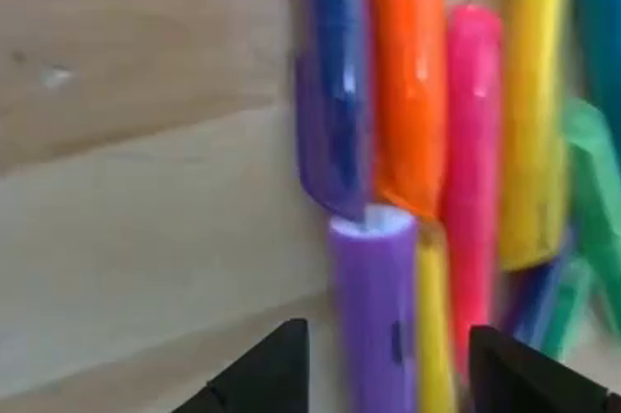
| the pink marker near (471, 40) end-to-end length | 8.9 cm |
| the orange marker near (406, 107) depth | 10.3 cm |
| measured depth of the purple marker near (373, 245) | 10.7 cm |
